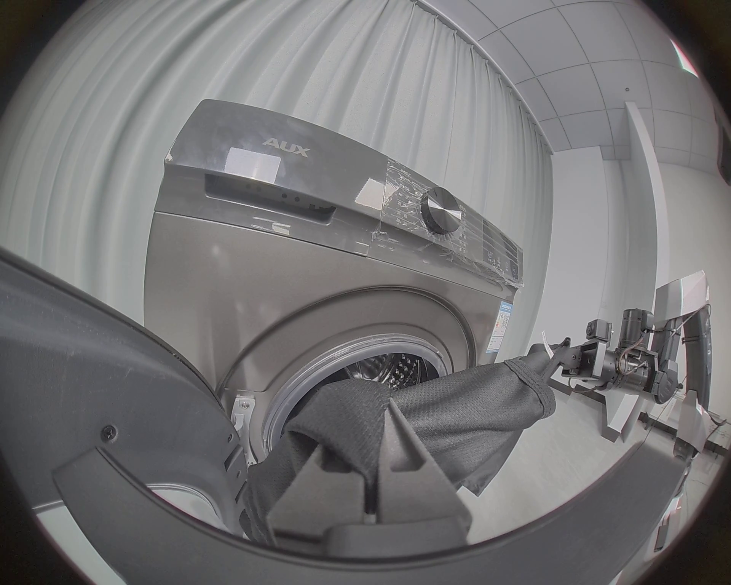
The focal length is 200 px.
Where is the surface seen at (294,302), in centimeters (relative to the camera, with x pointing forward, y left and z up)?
(18.6, 6.9, -1.1)

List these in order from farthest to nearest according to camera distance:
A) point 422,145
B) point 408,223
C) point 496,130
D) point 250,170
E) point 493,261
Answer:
point 496,130 > point 422,145 > point 493,261 > point 408,223 > point 250,170

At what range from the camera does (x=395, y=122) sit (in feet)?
2.477

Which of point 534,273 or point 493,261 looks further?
point 534,273

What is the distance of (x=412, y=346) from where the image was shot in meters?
0.263

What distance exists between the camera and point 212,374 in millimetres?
162

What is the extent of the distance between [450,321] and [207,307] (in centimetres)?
31.3

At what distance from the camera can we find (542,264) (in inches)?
66.62

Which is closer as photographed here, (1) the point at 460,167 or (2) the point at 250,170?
(2) the point at 250,170

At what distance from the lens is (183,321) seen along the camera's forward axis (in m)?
0.144

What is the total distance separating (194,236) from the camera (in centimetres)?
13.6

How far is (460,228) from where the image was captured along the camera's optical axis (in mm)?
255

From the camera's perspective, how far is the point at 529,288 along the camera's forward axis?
1.600 metres

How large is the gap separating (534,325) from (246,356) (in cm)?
271.4

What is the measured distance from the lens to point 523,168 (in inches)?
50.07

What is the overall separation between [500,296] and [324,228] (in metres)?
0.347

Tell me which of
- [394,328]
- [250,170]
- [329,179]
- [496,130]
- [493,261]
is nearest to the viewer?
[250,170]

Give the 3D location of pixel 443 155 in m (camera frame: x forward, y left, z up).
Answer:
(0.869, -0.410, 0.712)

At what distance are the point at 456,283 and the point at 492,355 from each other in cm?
23.0

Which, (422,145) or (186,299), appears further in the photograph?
(422,145)

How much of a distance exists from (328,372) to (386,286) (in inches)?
4.75

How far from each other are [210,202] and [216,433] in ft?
0.631

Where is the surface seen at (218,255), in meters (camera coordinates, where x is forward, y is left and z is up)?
(0.148, 0.130, 0.032)
